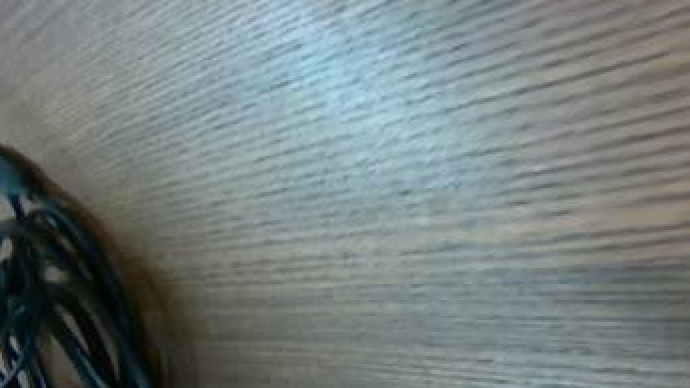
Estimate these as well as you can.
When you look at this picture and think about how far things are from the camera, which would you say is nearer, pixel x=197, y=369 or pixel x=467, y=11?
pixel x=467, y=11

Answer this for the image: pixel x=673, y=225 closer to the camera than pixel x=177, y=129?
yes

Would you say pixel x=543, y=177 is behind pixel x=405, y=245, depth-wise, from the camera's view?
no

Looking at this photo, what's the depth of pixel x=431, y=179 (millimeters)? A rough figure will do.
146 mm

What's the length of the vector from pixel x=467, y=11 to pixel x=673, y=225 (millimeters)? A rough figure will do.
56 mm

